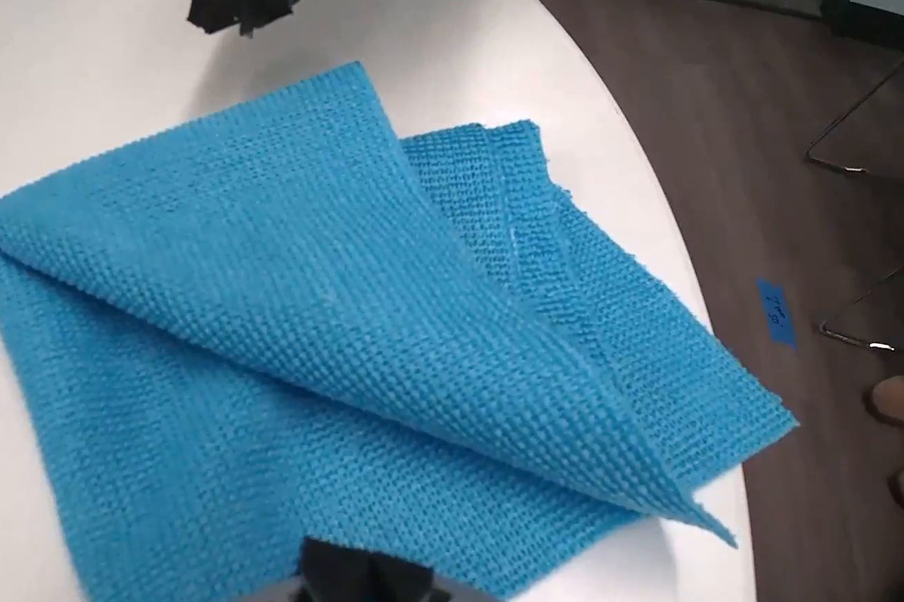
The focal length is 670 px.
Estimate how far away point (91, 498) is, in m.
0.128
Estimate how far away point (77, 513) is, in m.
0.127
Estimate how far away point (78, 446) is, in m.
0.133
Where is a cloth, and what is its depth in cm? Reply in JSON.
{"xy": [280, 325], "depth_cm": 12.9}
